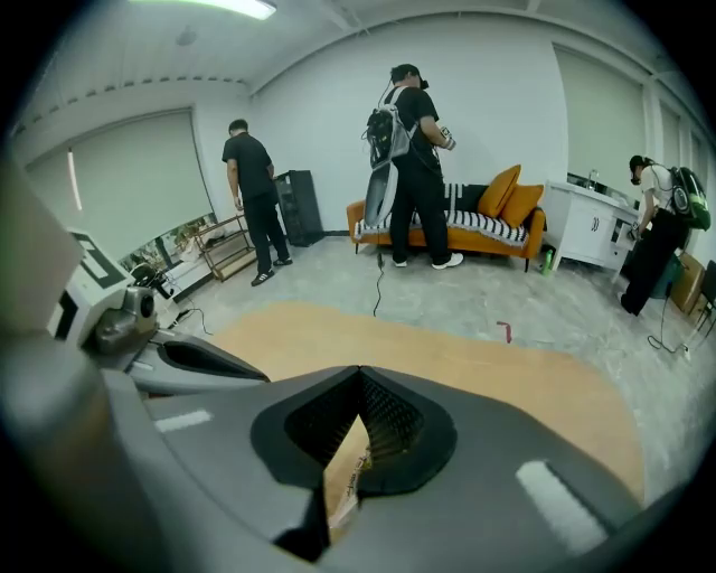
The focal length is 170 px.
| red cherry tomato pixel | no red cherry tomato in this image |
